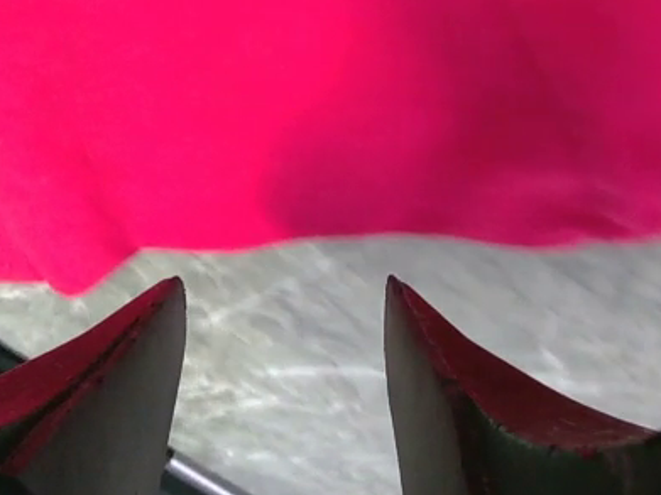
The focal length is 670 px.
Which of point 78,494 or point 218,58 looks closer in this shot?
point 78,494

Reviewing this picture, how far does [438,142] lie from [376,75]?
0.024 metres

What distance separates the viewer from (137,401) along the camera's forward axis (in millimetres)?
108

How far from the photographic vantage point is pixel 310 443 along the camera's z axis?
288mm

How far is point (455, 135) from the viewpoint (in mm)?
153

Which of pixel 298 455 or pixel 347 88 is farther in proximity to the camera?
pixel 298 455

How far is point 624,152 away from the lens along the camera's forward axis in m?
0.151

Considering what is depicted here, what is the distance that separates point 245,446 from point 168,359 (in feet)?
0.585

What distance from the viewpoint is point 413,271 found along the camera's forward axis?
0.648ft

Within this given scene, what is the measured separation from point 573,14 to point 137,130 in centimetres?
10.3

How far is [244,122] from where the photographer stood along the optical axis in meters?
0.158

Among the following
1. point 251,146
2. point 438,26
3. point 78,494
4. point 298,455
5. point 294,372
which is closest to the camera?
point 78,494

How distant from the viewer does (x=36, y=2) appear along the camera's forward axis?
13.7cm

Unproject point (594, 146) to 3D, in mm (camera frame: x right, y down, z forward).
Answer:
(59, -23, 151)

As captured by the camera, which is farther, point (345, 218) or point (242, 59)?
point (345, 218)

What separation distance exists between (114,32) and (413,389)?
98mm

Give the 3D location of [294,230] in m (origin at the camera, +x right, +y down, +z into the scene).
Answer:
(-0.010, -0.005, 0.185)

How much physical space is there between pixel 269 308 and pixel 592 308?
3.91 inches

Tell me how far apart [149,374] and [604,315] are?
0.144 meters

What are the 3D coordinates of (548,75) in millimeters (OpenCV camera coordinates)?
(46, -36, 139)

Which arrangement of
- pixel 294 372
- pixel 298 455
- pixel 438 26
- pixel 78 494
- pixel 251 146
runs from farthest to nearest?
pixel 298 455 → pixel 294 372 → pixel 251 146 → pixel 438 26 → pixel 78 494

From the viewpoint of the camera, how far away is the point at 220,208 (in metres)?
0.181

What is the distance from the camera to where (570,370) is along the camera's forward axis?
0.748ft
